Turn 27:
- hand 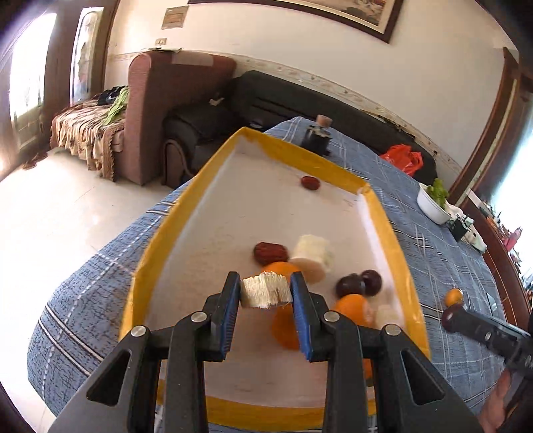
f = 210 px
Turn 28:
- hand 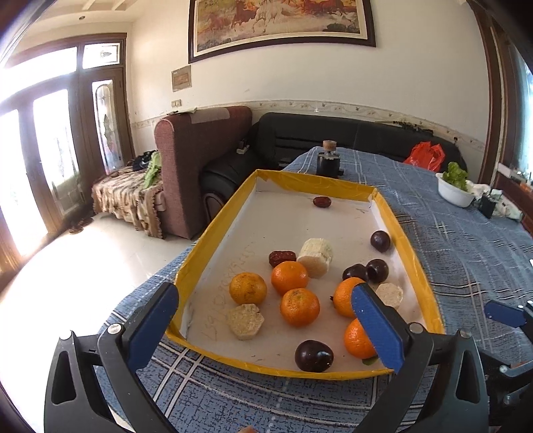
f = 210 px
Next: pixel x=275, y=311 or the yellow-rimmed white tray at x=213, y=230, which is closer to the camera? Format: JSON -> {"value": "pixel x=275, y=311"}
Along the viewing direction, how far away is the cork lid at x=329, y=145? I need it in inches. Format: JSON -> {"value_in": 18.1}
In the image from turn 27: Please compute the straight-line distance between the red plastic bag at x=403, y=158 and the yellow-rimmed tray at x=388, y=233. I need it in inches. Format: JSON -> {"value_in": 42.0}
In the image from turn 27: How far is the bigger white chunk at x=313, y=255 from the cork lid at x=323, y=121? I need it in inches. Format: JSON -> {"value_in": 14.1}
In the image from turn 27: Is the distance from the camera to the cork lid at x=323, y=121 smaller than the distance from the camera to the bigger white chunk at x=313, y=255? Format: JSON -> {"value": false}
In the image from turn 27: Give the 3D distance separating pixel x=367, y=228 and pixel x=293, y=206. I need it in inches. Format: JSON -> {"value_in": 4.9}
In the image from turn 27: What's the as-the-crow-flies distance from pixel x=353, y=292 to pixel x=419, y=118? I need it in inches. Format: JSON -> {"value_in": 75.4}
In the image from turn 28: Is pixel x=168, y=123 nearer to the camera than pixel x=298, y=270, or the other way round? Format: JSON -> {"value": "pixel x=298, y=270"}
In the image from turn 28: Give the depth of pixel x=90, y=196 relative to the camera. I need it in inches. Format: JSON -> {"value_in": 77.3}
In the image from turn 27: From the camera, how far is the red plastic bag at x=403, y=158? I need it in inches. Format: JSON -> {"value_in": 38.2}
